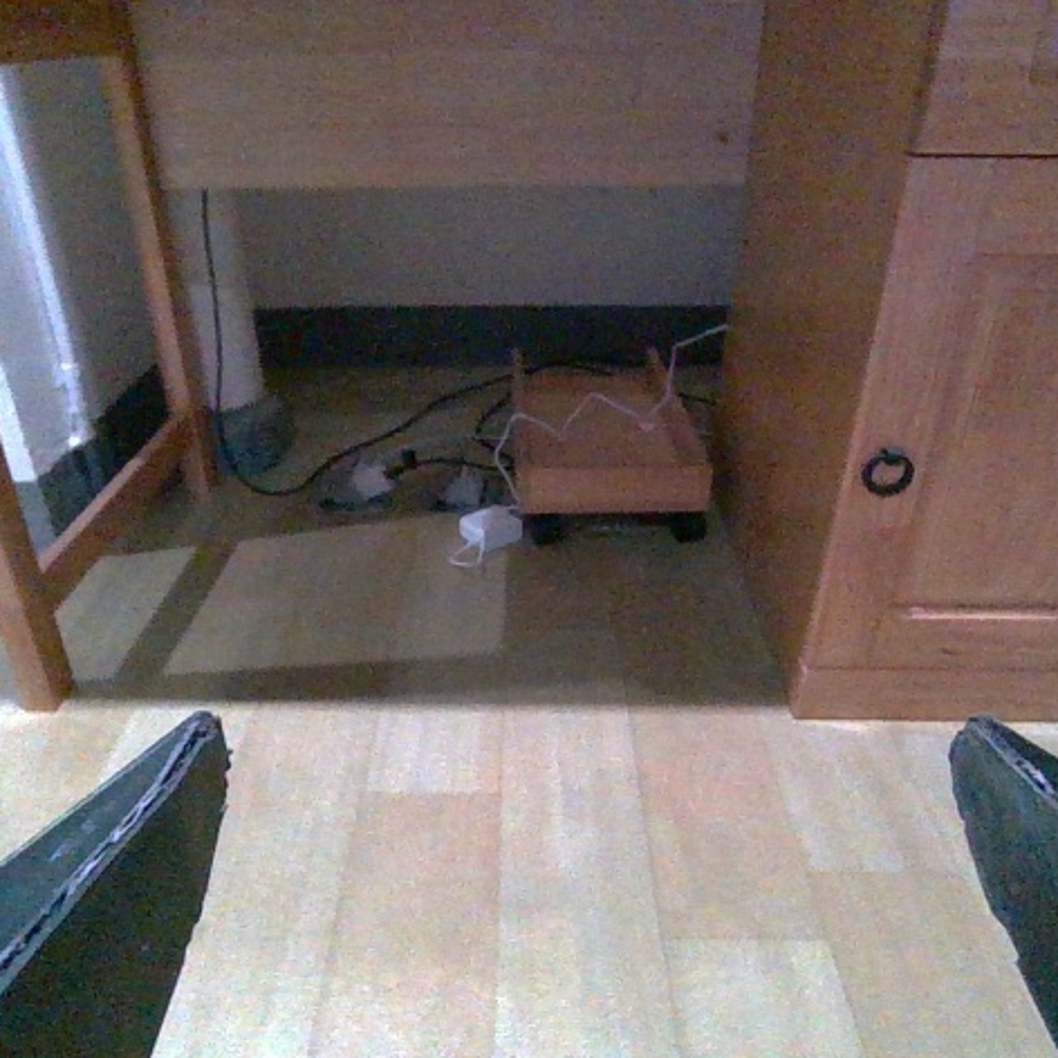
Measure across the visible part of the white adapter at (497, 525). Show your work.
True span: about 8.0 cm
Edge pixels: (465, 538), (519, 517)
Span in pixels = sqrt((519 - 465)^2 + (538 - 517)^2) = 58 px
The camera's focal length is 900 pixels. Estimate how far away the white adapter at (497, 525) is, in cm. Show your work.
Depth = focal length * true span / span in pixels = 900 * 8.0 / 58 = 124.1 cm
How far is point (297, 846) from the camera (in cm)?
76.3
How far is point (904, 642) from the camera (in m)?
0.84
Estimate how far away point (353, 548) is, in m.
1.18
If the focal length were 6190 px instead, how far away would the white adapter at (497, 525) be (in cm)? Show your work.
Depth = focal length * true span / span in pixels = 6190 * 8.0 / 58 = 853.8 cm
